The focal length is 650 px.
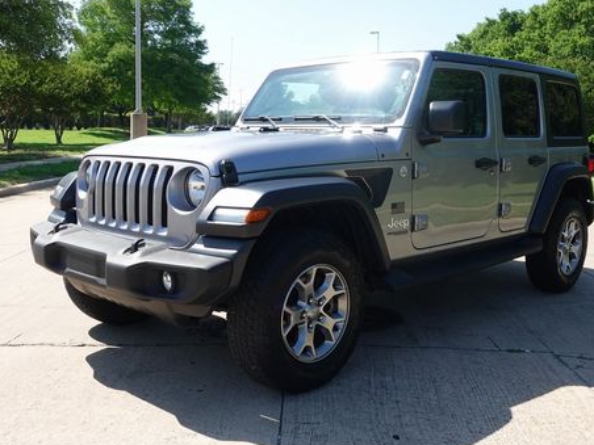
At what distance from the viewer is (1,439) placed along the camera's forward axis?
10.4 ft

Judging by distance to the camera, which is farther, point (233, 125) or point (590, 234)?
point (590, 234)

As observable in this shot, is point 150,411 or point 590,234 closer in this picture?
point 150,411

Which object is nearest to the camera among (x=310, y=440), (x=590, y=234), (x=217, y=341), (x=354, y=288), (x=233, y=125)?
(x=310, y=440)

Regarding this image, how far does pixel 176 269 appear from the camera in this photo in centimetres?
318

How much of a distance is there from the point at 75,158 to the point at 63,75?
651cm

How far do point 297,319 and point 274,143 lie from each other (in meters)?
0.99

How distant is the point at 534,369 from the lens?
160 inches

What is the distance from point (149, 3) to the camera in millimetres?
42326

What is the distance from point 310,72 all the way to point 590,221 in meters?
3.20

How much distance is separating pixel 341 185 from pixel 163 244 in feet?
3.31

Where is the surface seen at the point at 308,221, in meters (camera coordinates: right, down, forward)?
(0.07, -0.01, 3.79)

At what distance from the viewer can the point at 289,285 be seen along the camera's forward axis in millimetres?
3424

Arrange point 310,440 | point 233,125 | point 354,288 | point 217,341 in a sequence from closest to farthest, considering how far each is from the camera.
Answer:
1. point 310,440
2. point 354,288
3. point 217,341
4. point 233,125

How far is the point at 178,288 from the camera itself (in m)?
3.22

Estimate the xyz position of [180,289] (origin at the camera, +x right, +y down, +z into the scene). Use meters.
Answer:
(-0.57, 0.33, 3.20)

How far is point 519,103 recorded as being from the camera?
527 cm

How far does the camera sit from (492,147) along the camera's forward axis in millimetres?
4874

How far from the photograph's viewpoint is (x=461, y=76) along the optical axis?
15.4ft

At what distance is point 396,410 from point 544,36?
2056 inches

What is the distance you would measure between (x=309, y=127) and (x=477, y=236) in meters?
1.57

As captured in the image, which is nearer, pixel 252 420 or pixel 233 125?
pixel 252 420

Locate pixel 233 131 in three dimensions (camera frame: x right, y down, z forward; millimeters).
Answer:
(-452, -646, 4602)
